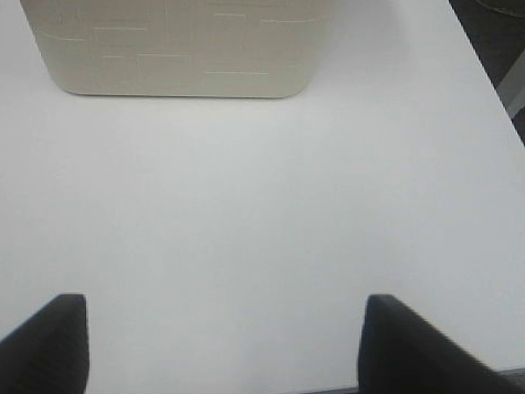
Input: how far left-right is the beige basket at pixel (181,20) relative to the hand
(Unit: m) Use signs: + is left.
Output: +0.023
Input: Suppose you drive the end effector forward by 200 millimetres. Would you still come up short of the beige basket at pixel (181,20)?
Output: yes
